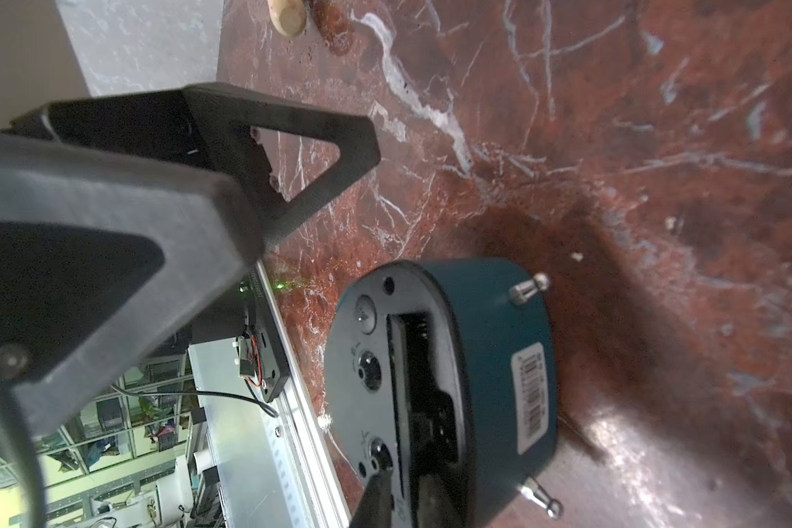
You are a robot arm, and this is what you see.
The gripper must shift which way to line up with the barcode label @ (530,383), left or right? right
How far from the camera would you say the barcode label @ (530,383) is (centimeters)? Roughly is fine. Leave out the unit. 10
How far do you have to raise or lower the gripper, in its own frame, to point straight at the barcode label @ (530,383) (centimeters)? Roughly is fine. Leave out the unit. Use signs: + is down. -2
